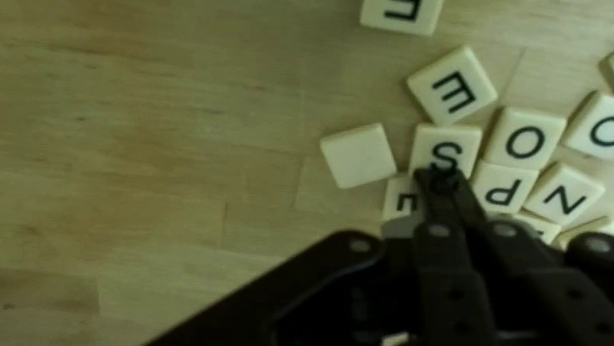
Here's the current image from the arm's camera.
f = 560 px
Q1. Which is farther out, the surface at (18, 196) or the surface at (122, 306)?
A1. the surface at (122, 306)

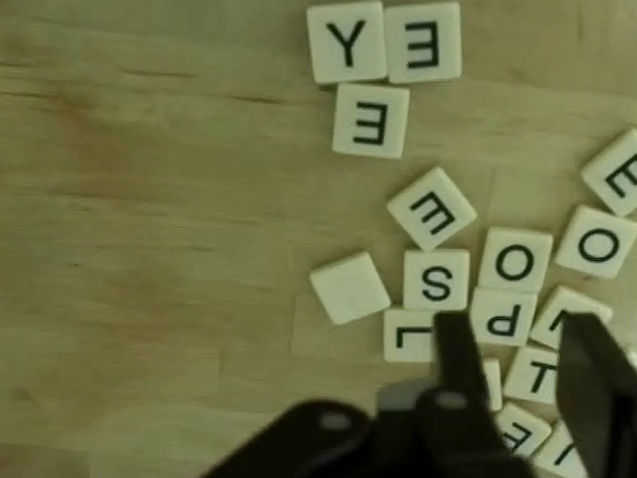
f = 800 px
Q2. Which is farther out, the surface at (584, 266) or the surface at (336, 446)?
A2. the surface at (584, 266)

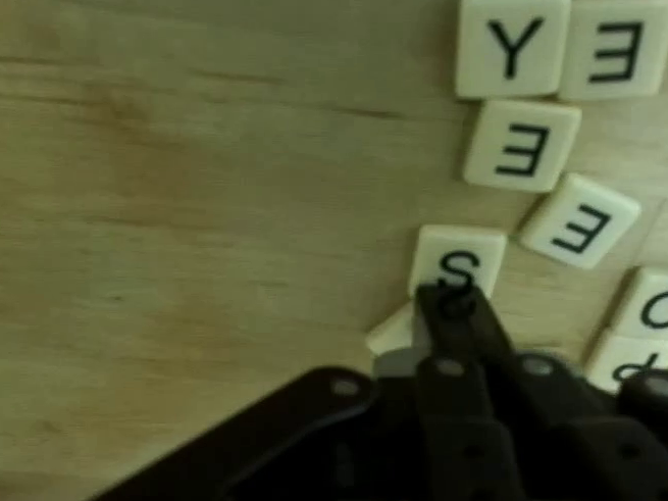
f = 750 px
Q3. Which is farther out, the surface at (520, 63) or the surface at (567, 219)?
A3. the surface at (567, 219)

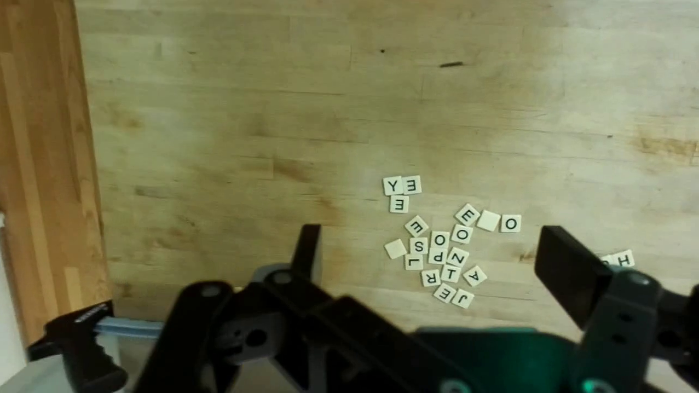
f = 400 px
Q4. Which is farther out, the surface at (658, 222) or the surface at (27, 248)?
A4. the surface at (27, 248)

